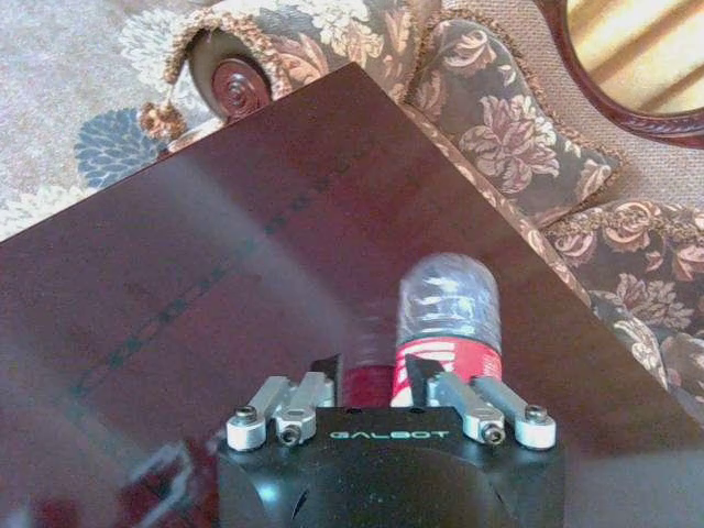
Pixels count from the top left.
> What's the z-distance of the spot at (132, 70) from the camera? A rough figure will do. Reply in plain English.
About 131 centimetres.
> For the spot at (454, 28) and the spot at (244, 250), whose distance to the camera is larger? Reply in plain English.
the spot at (454, 28)
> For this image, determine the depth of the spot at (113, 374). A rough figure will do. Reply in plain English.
Its depth is about 20 centimetres.
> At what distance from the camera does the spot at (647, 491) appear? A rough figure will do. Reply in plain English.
The spot at (647, 491) sits about 38 centimetres away.
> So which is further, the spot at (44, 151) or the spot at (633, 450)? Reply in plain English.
the spot at (44, 151)
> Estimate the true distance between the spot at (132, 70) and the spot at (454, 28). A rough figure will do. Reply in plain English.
It comes to 96 centimetres.
